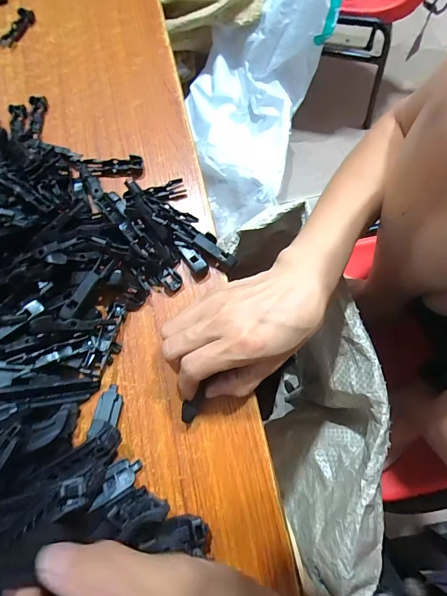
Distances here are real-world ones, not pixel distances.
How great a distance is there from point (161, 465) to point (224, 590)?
0.12 m

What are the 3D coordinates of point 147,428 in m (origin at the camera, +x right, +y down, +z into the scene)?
(-0.055, 0.094, 0.242)

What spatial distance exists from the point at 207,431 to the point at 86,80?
0.36 m

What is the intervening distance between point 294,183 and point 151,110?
2.394ft

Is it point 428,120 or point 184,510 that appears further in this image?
point 184,510

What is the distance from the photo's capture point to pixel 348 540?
0.822 feet

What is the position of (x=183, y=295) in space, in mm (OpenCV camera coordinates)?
(-33, -2, 268)

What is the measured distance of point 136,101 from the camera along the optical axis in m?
0.32

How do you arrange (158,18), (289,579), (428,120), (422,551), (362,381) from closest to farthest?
(428,120) < (289,579) < (362,381) < (158,18) < (422,551)

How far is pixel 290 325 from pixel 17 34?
427 millimetres

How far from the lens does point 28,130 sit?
0.31 m

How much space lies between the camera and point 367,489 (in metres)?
0.25

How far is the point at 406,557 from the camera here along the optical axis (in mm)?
651

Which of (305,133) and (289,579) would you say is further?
(305,133)

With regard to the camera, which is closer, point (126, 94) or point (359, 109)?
point (126, 94)

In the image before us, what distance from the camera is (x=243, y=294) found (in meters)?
0.22

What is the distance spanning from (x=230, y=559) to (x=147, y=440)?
0.09 m

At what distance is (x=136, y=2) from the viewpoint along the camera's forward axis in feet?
1.17

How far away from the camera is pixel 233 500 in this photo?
0.746 feet

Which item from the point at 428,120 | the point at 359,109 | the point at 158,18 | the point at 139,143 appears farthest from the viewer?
the point at 359,109

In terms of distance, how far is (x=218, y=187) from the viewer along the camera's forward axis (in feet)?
3.00

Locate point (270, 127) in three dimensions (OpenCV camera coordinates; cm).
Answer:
(13.7, -49.3, 92.8)

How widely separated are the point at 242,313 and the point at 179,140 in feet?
0.66
